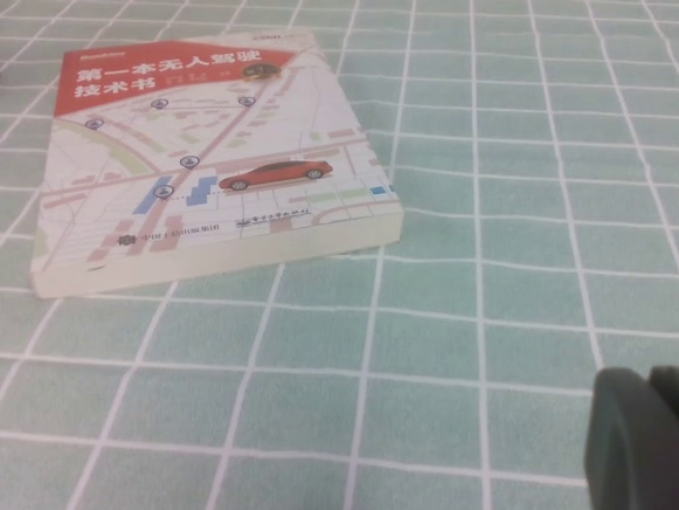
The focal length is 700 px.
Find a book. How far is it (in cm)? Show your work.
Location: (206, 154)
Endpoints: (44, 177), (363, 132)
Apparent size = sqrt((363 - 44)^2 + (177 - 132)^2) = 322 px
Real size ≈ 17.3 cm
Depth = focal length * real size / apparent size = 700 * 17.3 / 322 = 37.6 cm
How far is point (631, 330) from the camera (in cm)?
30.8
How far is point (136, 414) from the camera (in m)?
0.276
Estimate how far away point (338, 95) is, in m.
0.439
